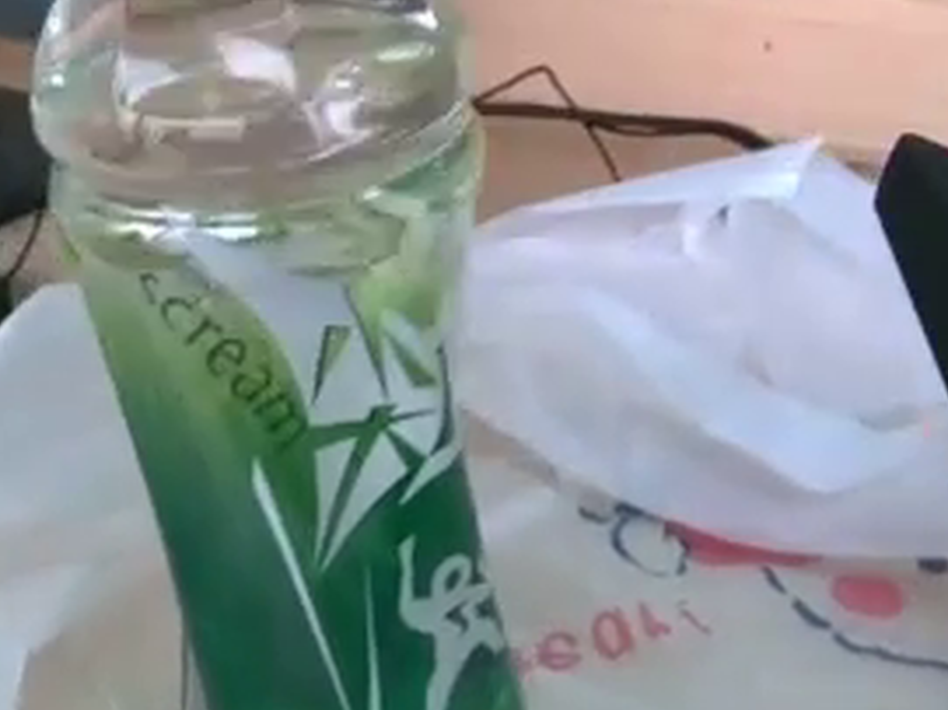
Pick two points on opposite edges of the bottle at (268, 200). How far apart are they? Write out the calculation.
Actual span: about 6.2 cm
Opposite edges: (58, 216), (473, 185)
Apparent span = sqrt((473 - 58)^2 + (216 - 185)^2) = 416 px
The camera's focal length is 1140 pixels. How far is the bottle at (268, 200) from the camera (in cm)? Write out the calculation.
Distance = focal length * actual span / apparent span = 1140 * 6.2 / 416 = 17.0 cm
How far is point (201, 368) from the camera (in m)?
0.167
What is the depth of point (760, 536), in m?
0.328
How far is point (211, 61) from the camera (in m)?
0.157
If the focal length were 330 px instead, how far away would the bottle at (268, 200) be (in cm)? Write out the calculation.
Distance = focal length * actual span / apparent span = 330 * 6.2 / 416 = 4.9 cm
